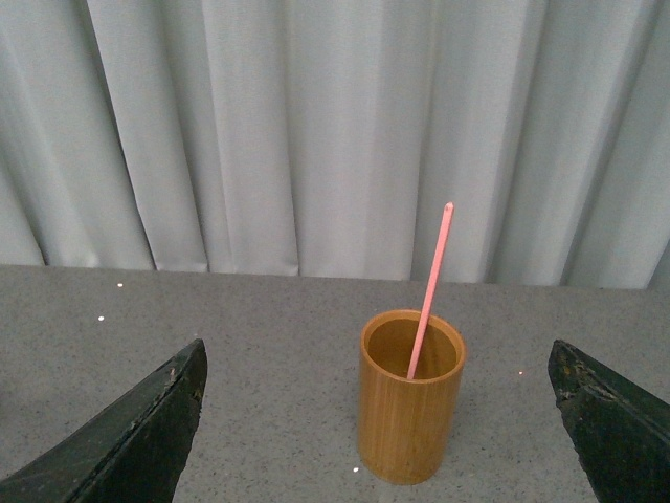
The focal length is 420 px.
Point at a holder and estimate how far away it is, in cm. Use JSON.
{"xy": [408, 430], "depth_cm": 32.1}
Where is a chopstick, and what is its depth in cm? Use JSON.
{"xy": [431, 284], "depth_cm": 34.2}
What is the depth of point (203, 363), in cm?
9.8
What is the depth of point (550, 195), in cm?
57.5
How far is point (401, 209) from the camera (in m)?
0.575
